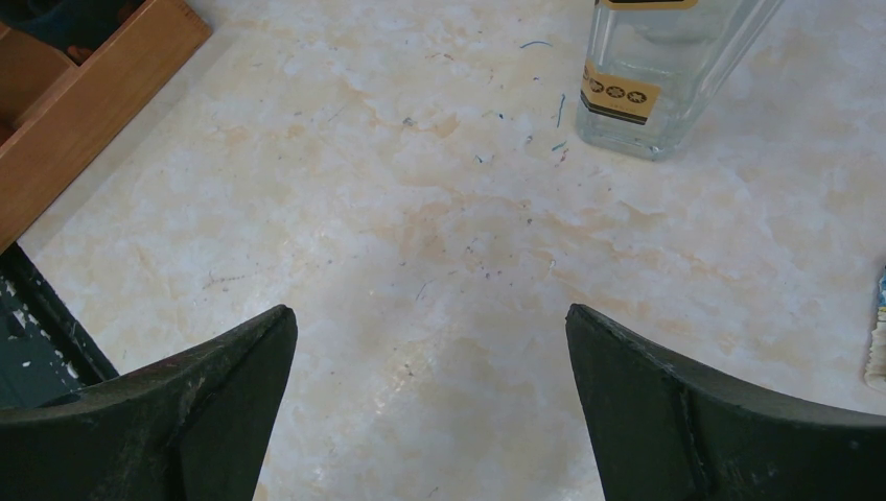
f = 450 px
**The gripper must shift which way to line up with the labelled bottle, left or right?**
right

**The gripper must shift which way to line up with the wooden tray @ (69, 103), left or right?**
left

**Along the line the hand is pointing, how far ahead of the fingertips does the wooden tray lie?**
21 cm

